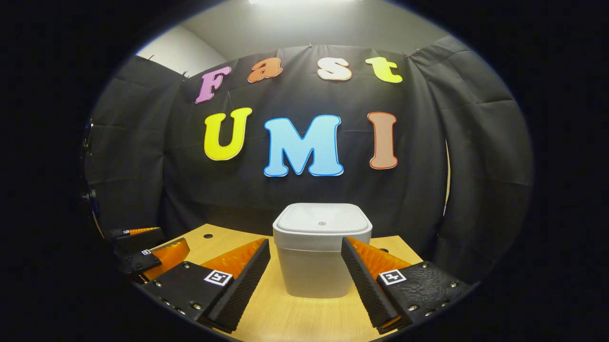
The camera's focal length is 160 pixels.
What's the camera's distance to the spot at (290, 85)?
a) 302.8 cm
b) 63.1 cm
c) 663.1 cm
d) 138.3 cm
b
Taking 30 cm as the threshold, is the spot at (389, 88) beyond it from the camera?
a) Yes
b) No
a
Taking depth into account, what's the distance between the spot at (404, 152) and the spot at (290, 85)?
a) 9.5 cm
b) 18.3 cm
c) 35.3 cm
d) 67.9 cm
d
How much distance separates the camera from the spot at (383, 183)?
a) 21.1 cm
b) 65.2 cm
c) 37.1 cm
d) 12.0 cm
b
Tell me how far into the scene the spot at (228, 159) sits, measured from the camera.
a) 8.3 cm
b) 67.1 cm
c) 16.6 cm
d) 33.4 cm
b
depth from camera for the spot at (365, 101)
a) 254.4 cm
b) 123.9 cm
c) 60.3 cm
c
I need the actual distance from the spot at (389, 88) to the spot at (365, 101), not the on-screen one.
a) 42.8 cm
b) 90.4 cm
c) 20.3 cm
c
